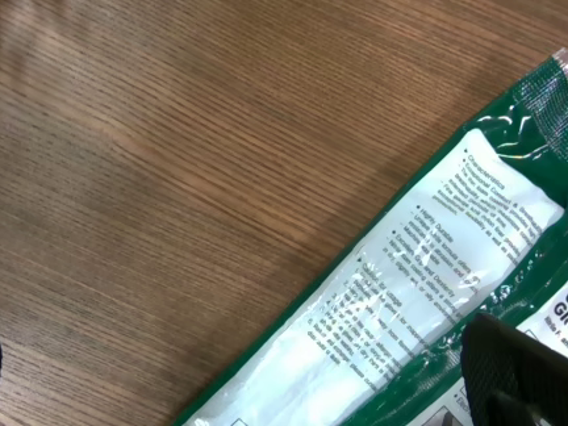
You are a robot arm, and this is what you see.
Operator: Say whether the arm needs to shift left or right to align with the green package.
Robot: Right.
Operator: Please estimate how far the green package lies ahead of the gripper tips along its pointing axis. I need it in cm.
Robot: 8.1 cm.
